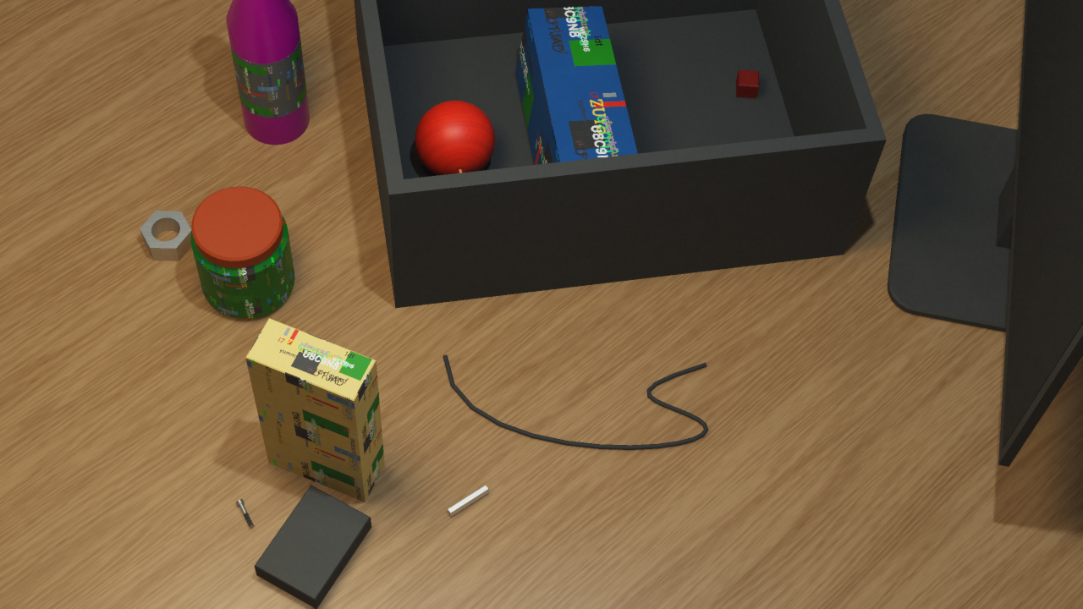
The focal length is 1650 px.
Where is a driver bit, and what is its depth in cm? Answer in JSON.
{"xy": [468, 500], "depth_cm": 132.4}
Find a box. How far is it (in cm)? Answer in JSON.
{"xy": [317, 408], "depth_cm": 121.3}
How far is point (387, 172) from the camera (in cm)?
128.6
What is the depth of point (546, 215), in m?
1.336
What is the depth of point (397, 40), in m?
1.561
